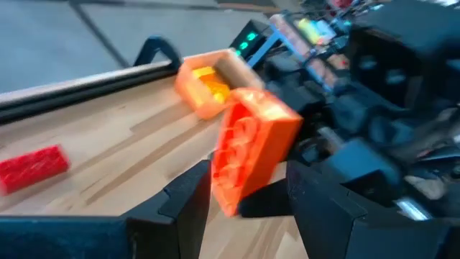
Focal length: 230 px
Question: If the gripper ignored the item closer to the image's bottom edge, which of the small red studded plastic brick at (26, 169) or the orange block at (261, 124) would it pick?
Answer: The orange block

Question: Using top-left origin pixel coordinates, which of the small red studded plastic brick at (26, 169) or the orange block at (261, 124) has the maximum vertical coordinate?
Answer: The small red studded plastic brick

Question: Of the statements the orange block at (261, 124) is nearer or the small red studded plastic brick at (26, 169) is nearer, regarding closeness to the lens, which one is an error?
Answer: The small red studded plastic brick is nearer

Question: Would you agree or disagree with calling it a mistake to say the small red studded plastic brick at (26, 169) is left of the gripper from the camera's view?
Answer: Disagree

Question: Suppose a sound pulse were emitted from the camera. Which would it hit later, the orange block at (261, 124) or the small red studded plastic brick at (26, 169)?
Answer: The small red studded plastic brick

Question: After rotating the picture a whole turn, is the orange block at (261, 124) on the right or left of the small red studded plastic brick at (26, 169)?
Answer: Right

